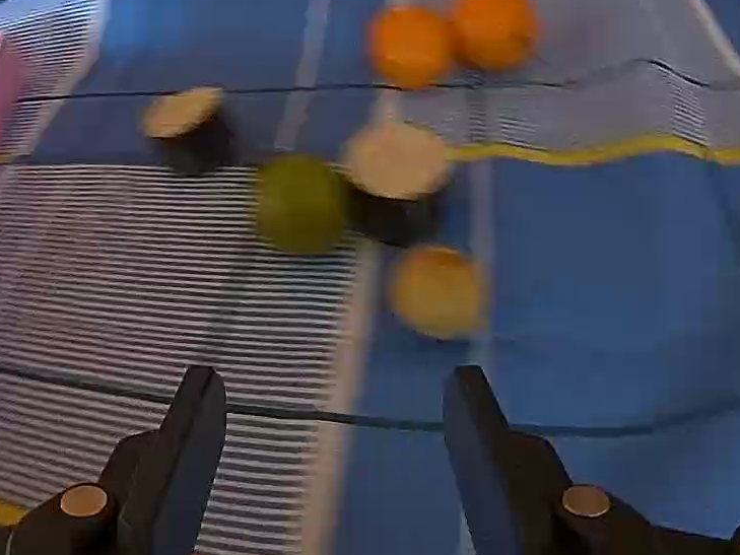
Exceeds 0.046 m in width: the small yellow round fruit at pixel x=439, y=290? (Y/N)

N

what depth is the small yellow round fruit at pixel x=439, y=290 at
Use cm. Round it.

17 cm

